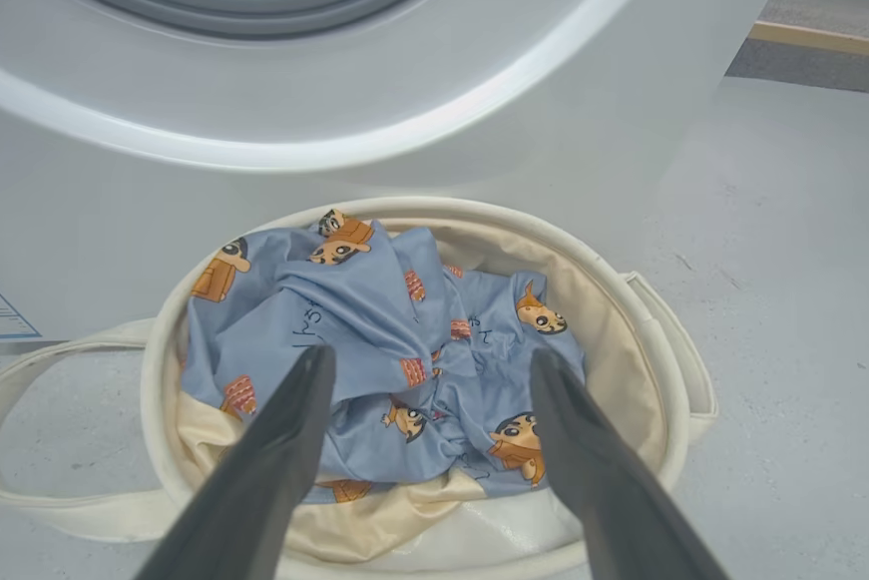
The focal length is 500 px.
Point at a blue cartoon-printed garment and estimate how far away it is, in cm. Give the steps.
Pixel: (431, 326)
Edges: (355, 498), (406, 231)
Size in the image = √((406 − 355)² + (498 − 231)²) = 272 px
Actual size ≈ 17.5 cm
Depth = focal length × actual size ÷ size in the image = 500 × 17.5 ÷ 272 = 32.2 cm
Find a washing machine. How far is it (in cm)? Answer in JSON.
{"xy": [85, 112], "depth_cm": 29.6}
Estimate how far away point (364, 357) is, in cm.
27.2
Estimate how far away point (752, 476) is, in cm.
51.9
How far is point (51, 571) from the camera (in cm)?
38.3
